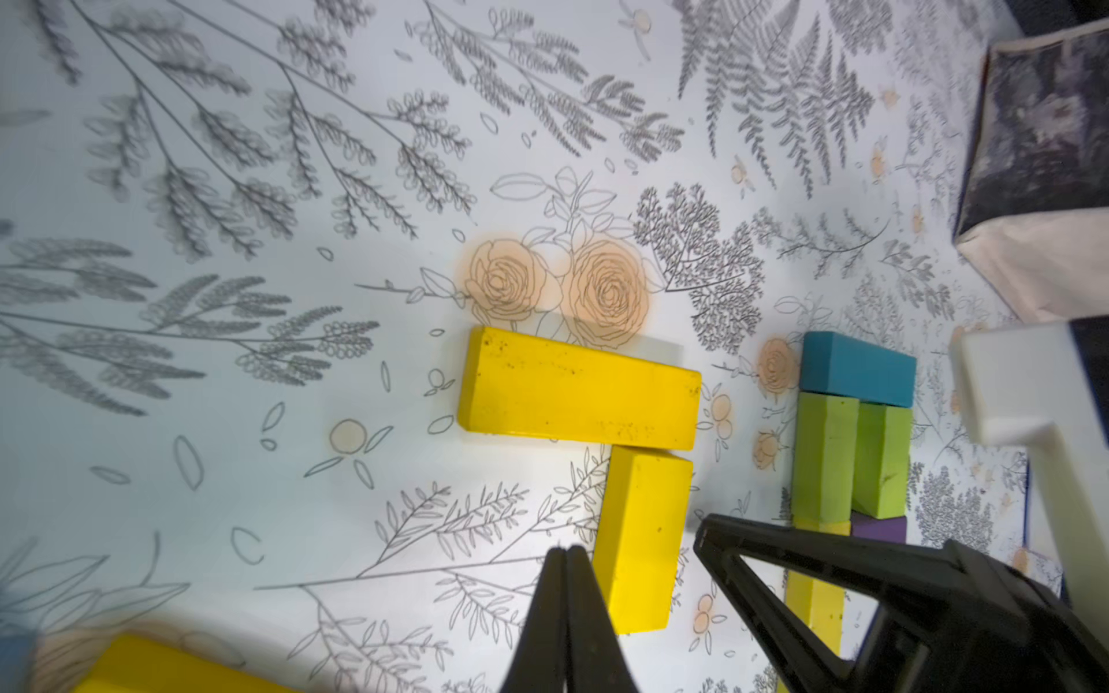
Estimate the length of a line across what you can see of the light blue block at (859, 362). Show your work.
Physical size ≈ 2.8 cm
Endpoints: (854, 397), (863, 341)
Size in the image = √((863 - 854)² + (397 - 341)²) = 57 px
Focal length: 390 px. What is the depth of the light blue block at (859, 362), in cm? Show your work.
Depth = focal length · physical size / size in the image = 390 · 2.8 / 57 = 19.2 cm
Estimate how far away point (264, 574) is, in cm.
10.3
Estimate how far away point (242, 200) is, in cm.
10.0
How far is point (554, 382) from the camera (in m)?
0.125
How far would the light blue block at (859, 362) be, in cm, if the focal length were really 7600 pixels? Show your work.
Depth = focal length · physical size / size in the image = 7600 · 2.8 / 57 = 373.3 cm
